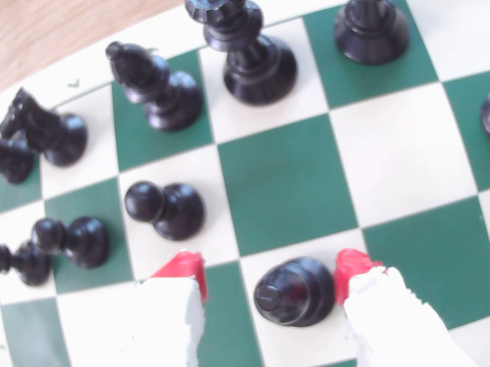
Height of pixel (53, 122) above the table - 0.019 metres.
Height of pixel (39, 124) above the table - 0.026 metres.
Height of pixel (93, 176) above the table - 0.000 metres.
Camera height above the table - 0.140 metres.
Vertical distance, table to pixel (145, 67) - 0.032 metres.
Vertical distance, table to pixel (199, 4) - 0.053 metres.
